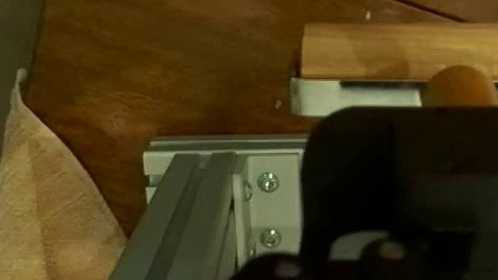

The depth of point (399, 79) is 23 centimeters.
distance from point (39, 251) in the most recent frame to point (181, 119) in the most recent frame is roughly 13 centimeters
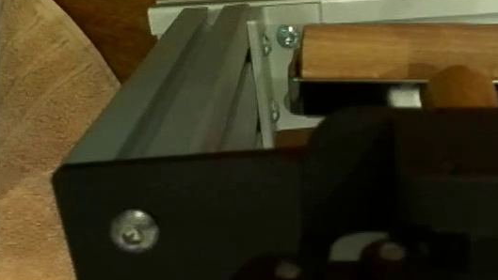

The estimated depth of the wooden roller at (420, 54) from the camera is 24 centimeters.
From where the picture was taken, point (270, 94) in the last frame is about 40 centimeters away.
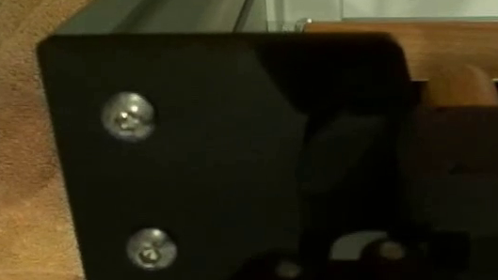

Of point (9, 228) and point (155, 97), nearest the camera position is point (155, 97).
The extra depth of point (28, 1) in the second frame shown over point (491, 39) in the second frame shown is 22 centimeters.
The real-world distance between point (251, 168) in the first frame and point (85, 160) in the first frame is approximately 13 centimeters.
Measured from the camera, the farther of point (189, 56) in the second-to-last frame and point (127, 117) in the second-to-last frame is point (189, 56) in the second-to-last frame.
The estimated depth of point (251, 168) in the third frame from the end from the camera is 45 centimeters.
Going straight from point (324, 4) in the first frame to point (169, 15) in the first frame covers 10 centimeters.
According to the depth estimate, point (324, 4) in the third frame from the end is 47 centimeters from the camera.
